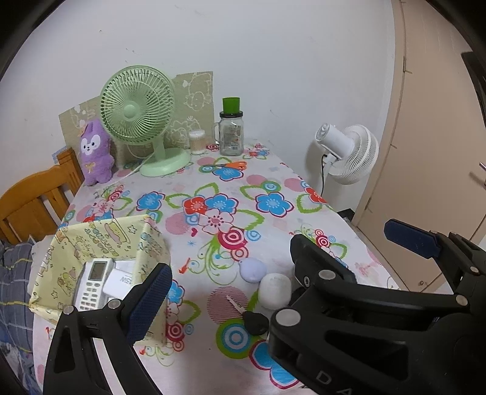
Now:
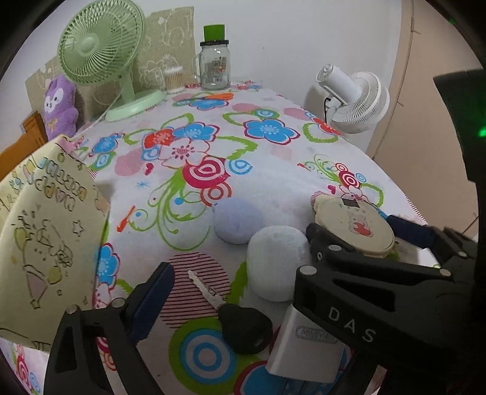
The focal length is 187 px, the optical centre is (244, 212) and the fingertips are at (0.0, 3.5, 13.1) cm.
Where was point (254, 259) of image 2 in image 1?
[262, 289]
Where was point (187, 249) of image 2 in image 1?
[225, 284]
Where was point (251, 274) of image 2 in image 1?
[260, 296]
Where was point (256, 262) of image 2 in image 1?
[263, 290]
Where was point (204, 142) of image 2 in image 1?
[229, 214]
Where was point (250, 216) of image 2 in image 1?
[260, 268]
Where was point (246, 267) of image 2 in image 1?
[257, 293]
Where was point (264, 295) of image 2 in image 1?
[266, 306]
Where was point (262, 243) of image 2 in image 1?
[266, 281]
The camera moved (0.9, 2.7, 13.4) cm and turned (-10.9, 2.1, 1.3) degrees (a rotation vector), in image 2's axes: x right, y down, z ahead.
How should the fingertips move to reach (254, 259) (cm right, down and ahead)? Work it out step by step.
Same point in image 1: (262, 289)
Lens distortion: small
Corrected for the turn = (262, 289) rotated by (10.9, -2.1, -1.3) degrees = (256, 250)
Disparity in y = 250 - 259 = -9 px, too small to triangulate
Depth ≈ 11.7 cm
Right of the camera = (x - centre x) * depth / focal length = (254 - 244) * 11.7 / 187 = 0.6 cm
Down from the camera = (y - centre y) * depth / focal length = (259 - 212) * 11.7 / 187 = 2.9 cm
From the fingertips = (right, down, depth) - fingertips = (0.6, 2.9, 11.7) - (0.0, 3.5, 13.1) = (0.6, -0.6, -1.4) cm
If I closed now, would that point be between the fingertips? yes
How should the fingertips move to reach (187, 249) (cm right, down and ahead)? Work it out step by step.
Same point in image 1: (225, 284)
Lens distortion: small
Corrected for the turn = (225, 284) rotated by (10.9, -2.1, -1.3) degrees = (220, 246)
Disparity in x = 220 - 187 = 33 px
Pixels from centre = 220 - 244 = -24 px
Depth = (focal length * move right - pixels from centre * move ahead) / disparity = (187 * 0.9 - (-24) * 13.4) / 33 = (168.3 - (-321.6)) / 33 = 489.9 / 33 = 14.8 cm
Right of the camera ≈ -4.7 cm
Down from the camera ≈ 3.1 cm
From the fingertips = (right, down, depth) - fingertips = (-4.7, 3.1, 14.8) - (0.0, 3.5, 13.1) = (-4.7, -0.4, 1.7) cm
If I closed now, would that point be between the fingertips? no
